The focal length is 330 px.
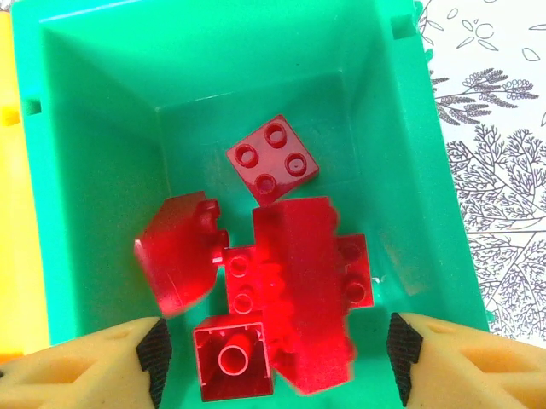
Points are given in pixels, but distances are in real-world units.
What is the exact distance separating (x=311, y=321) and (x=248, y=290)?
0.137 ft

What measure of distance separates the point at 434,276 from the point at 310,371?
5.2cm

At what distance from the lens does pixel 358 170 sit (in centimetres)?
16.3

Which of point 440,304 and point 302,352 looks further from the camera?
point 302,352

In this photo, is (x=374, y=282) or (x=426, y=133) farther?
(x=374, y=282)

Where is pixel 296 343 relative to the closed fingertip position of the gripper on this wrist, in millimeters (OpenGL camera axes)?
(6, -11, -18)

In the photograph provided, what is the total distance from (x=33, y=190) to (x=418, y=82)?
0.380 feet

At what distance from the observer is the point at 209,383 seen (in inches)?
5.70

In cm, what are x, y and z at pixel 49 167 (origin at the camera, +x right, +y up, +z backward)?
(-6.8, 1.1, -9.9)

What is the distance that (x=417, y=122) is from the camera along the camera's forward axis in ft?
0.29

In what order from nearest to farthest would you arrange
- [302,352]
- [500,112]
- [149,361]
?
[149,361]
[302,352]
[500,112]

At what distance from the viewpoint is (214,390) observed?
143 mm

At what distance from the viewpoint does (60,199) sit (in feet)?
0.32

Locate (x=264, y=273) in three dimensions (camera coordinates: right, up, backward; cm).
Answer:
(-0.5, -2.8, -13.5)

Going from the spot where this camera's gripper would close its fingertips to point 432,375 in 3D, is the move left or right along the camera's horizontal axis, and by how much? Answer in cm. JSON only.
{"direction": "right", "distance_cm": 3.3}

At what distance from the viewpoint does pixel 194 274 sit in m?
0.13

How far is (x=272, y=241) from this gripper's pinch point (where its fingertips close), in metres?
0.04

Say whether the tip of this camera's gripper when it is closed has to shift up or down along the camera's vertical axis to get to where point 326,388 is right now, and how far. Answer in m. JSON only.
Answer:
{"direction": "down", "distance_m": 0.026}

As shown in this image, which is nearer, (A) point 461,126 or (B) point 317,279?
(B) point 317,279

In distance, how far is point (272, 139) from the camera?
15.0 centimetres

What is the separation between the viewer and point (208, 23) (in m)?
0.11

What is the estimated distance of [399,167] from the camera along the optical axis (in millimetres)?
98

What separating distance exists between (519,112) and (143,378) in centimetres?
19.0

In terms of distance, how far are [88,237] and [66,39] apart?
0.216ft

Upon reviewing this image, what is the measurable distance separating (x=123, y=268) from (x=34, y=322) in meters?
0.03

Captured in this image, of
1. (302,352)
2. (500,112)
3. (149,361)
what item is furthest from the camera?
(500,112)

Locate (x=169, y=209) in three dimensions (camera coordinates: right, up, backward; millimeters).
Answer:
(-48, -2, -150)
